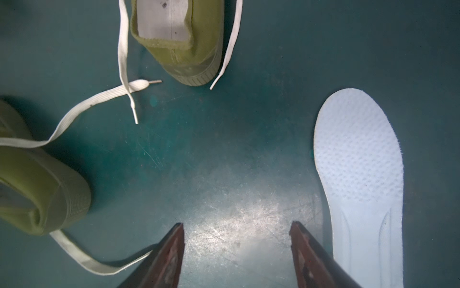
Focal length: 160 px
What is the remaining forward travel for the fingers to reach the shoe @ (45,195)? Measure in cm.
Still 7.3 cm.
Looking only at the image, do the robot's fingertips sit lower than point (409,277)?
No.
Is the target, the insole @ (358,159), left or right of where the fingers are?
Pretty sure it's right.
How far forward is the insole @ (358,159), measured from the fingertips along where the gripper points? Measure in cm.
It's 9.0 cm.
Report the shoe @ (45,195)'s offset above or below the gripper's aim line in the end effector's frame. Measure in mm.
For the arm to point straight at the shoe @ (45,195), its up/down shift in the gripper's own frame is 43 mm down.
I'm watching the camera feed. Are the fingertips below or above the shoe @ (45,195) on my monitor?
The fingertips appear below the shoe @ (45,195) in the picture.
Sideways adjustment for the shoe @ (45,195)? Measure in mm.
For the shoe @ (45,195): 211 mm to the left.
